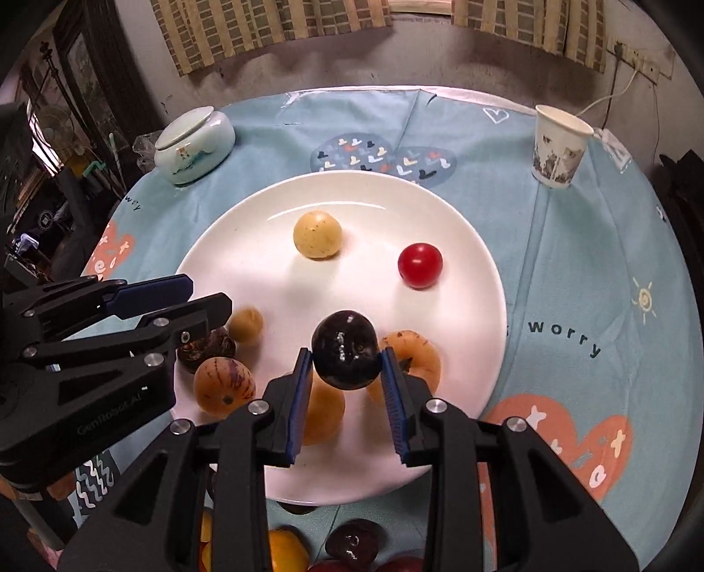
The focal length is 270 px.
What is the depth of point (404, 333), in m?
0.148
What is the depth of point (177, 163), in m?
0.297
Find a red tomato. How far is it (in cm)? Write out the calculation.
Location: (419, 261)
Edges: (410, 286), (429, 244)
Apparent span = sqrt((429 - 410)^2 + (286 - 244)^2) = 46 px
Physical span: about 3.1 cm
Distance = focal length * physical span / apparent span = 270 * 3.1 / 46 = 18.2 cm
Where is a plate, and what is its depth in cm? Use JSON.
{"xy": [247, 257], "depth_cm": 23.3}
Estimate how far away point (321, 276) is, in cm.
21.1
